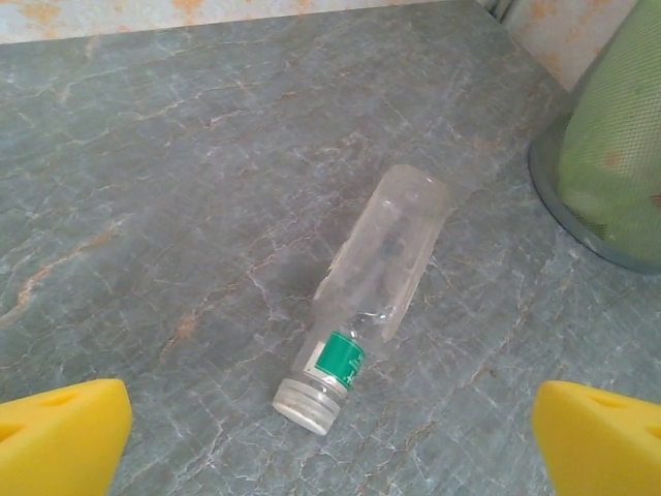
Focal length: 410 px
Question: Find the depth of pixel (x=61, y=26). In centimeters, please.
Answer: approximately 41.2 cm

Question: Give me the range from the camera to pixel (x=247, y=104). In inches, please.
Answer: approximately 16.4 in

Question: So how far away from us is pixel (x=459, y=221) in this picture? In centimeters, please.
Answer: approximately 39.4 cm

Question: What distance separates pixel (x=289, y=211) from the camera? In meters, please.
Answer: approximately 0.362 m

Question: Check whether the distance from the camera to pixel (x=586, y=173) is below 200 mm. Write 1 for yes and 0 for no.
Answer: 0

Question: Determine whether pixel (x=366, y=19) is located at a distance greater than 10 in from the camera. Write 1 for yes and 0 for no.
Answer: 1

